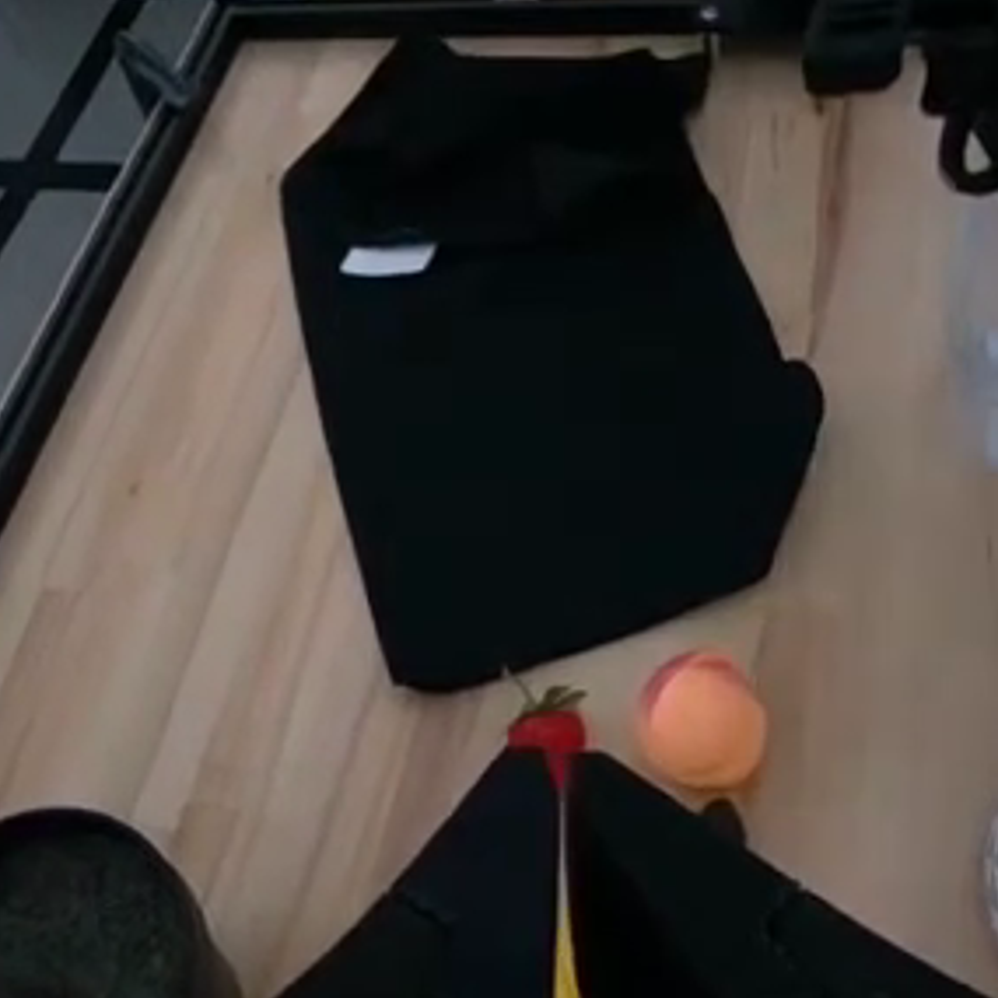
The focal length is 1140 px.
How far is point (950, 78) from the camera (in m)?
0.38
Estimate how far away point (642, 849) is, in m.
0.08
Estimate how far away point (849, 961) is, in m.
0.07
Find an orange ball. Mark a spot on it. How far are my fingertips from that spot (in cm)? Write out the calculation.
Where the fingertips would meet: at (564, 814), depth: about 11.0 cm
Orange ball: at (705, 726), depth: about 42.4 cm
Ahead = object depth - fingertip depth = 42.4 - 11.0 = 31.4 cm
Right of the fingertips: about 8.2 cm
Down from the fingertips: about 2.2 cm
Distance = sqrt(ahead^2 + right^2 + down^2) = sqrt(31.4^2 + 8.2^2 + 2.2^2) = 32.5 cm
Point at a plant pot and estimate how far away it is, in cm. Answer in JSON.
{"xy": [50, 901], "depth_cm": 39.7}
